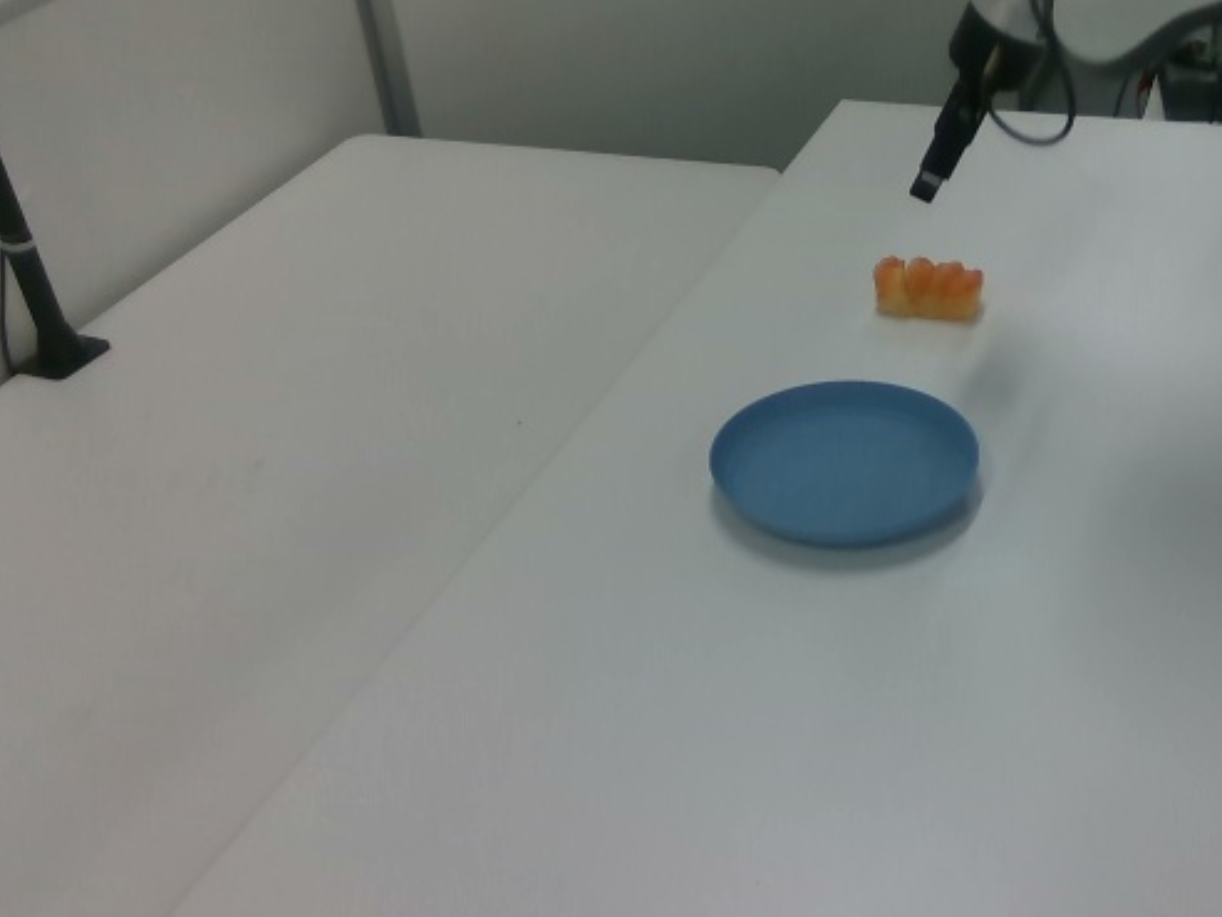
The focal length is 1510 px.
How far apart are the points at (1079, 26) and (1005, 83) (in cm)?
18.1
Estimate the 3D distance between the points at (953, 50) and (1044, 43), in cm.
7.3
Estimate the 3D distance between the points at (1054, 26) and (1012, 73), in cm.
15.2
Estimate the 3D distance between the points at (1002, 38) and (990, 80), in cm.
3.4
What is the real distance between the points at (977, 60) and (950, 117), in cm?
4.9
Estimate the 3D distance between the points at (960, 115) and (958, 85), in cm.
5.2
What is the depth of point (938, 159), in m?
1.244
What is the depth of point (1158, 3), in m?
1.005
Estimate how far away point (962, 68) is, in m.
1.217
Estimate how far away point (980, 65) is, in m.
1.206
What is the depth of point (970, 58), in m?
1.208
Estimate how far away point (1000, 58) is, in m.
1.196
